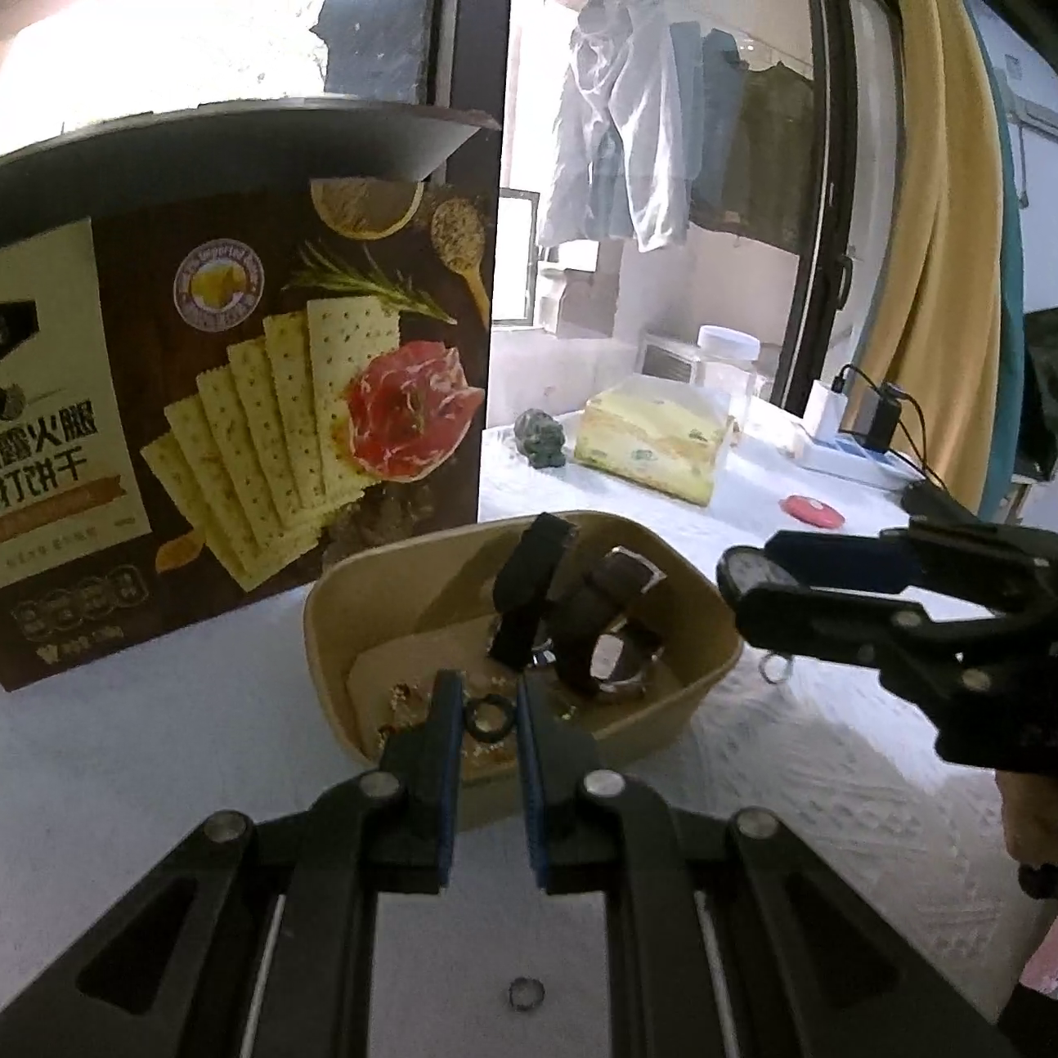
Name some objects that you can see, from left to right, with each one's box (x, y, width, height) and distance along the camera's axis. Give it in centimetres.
- brown cardboard tray: [304, 511, 438, 316], 23.5 cm
- red oval object: [347, 341, 138, 141], 25.7 cm
- yellow tissue pack: [575, 375, 155, 131], 37.0 cm
- white power strip: [795, 433, 129, 58], 41.9 cm

